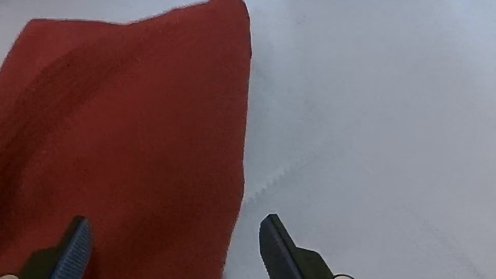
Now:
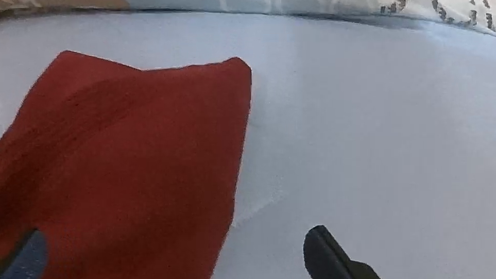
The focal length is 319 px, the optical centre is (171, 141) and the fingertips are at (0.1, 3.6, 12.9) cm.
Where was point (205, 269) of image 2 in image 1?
[216, 258]
